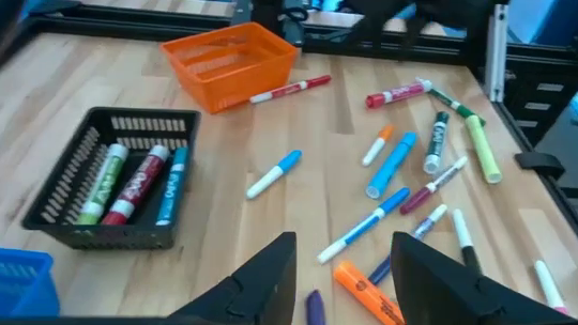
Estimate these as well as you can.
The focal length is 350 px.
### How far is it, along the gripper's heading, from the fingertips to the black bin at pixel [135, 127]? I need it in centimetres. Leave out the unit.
27.0

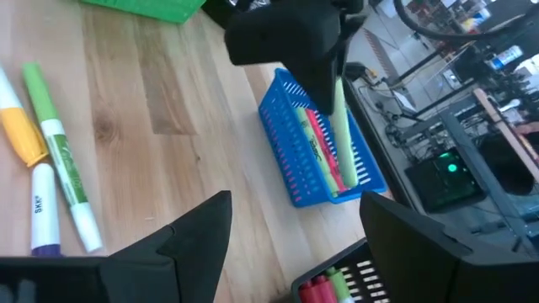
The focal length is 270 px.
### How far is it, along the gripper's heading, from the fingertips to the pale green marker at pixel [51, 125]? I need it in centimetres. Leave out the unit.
7.2

